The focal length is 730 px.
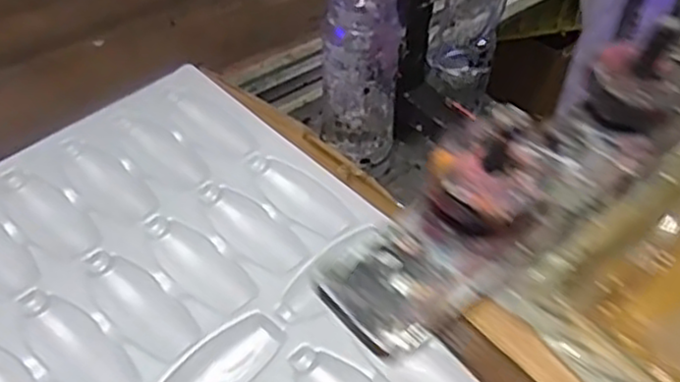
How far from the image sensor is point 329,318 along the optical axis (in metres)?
0.527

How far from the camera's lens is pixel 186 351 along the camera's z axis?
0.516m

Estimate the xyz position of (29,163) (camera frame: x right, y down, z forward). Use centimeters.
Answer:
(-25.4, -2.3, 63.2)

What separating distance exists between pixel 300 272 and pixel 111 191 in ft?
0.561

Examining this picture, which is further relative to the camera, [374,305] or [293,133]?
[293,133]

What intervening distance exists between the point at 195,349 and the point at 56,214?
6.44 inches

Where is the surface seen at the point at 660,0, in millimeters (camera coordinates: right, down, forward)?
(180, -107, 399)

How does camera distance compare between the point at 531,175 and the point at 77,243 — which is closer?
the point at 531,175

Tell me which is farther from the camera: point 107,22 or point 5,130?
point 107,22

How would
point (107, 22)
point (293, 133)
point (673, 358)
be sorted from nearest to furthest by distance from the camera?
point (673, 358)
point (293, 133)
point (107, 22)

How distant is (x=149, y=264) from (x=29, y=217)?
0.103 metres

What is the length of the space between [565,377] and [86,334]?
42.3 centimetres

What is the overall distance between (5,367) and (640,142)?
0.445 meters

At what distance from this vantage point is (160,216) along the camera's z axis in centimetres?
59.4

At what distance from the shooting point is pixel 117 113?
67.5 centimetres

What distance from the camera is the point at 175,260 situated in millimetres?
570

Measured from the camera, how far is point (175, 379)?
50.2 centimetres

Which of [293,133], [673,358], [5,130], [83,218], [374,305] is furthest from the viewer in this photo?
[5,130]

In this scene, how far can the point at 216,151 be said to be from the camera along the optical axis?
647 millimetres

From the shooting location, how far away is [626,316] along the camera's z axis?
0.210 metres

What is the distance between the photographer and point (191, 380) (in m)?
0.502

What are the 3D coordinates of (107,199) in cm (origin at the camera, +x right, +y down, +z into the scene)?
(-18.2, 0.7, 60.0)
